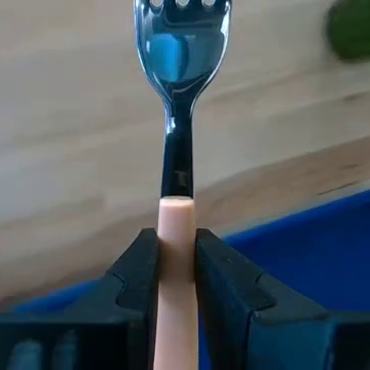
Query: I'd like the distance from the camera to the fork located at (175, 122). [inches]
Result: Roughly 4.0 in.
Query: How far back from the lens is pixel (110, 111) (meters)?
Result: I'd estimate 0.272 m.
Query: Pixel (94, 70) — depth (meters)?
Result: It's about 0.264 m away.
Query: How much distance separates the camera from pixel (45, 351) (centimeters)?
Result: About 3.5 cm from the camera.
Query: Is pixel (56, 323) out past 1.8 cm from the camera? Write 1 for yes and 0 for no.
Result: 1
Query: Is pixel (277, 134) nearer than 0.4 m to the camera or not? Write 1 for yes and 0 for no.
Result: 1
